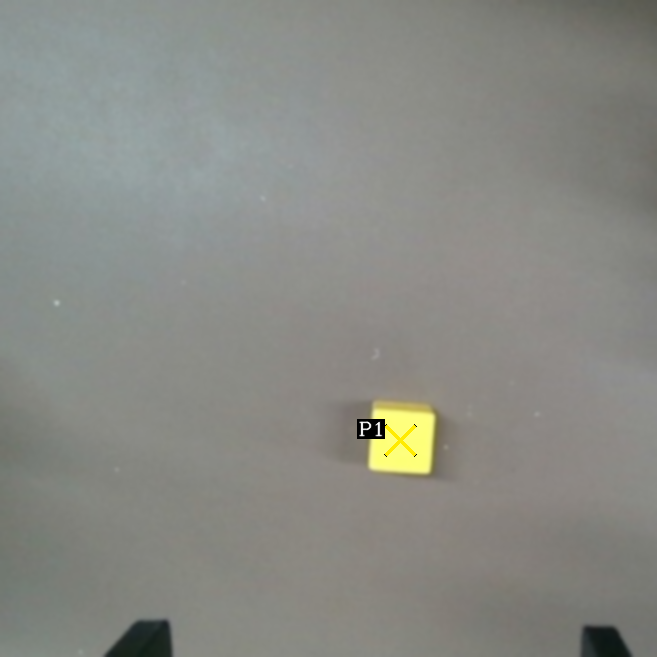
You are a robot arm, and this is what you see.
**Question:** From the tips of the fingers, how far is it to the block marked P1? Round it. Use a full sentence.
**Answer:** Measured from the fingertips, the block marked P1 is 0.39m away.

